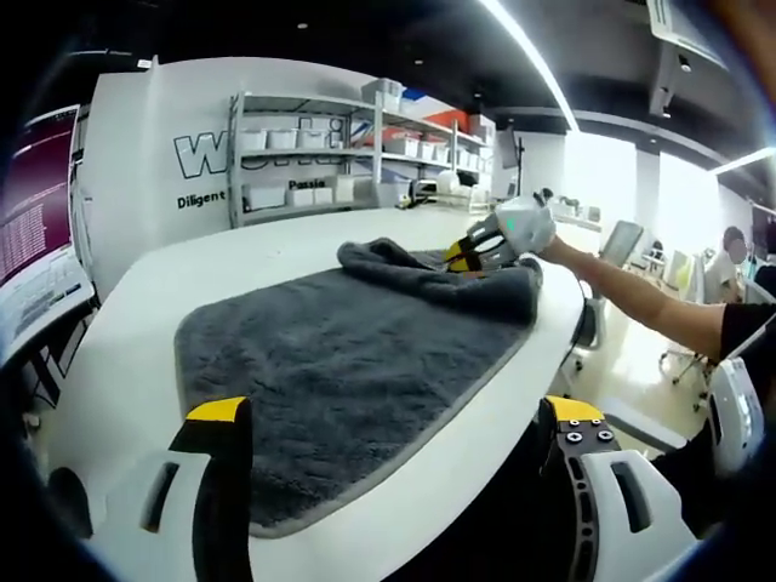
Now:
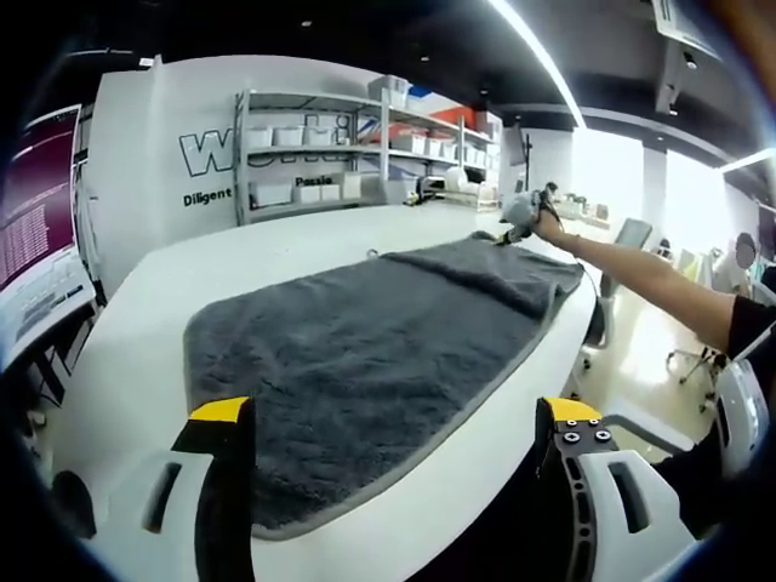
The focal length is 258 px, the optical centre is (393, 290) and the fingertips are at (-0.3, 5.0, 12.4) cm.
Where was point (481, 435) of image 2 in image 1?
[469, 431]
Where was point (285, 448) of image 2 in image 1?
[278, 446]
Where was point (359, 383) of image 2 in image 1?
[349, 382]
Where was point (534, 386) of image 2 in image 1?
[520, 383]
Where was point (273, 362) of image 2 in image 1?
[266, 363]
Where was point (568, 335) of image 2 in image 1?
[555, 334]
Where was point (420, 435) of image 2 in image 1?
[409, 432]
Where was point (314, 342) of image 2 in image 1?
[305, 343]
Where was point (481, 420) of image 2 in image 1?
[469, 416]
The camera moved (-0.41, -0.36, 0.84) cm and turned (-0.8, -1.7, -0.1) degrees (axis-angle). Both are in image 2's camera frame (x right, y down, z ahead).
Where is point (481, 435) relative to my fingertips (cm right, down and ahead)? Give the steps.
Match in image 1: (469, 431)
Lens distortion: too large to triangulate
Depth ≈ 15.4 cm
Right of the camera ≈ 6.3 cm
Down from the camera ≈ 10.3 cm
From the fingertips = (right, down, depth) - fingertips = (6.3, 10.3, 15.4) - (-0.3, 5.0, 12.4) = (6.6, 5.3, 3.0) cm
If I closed now, would that point be between the fingertips? no
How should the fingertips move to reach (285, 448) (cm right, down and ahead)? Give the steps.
Match in image 1: (278, 446)
Lens distortion: too large to triangulate
Depth ≈ 13.2 cm
Right of the camera ≈ -7.0 cm
Down from the camera ≈ 10.1 cm
From the fingertips = (right, down, depth) - fingertips = (-7.0, 10.1, 13.2) - (-0.3, 5.0, 12.4) = (-6.7, 5.1, 0.8) cm
If I closed now, would that point be between the fingertips? no
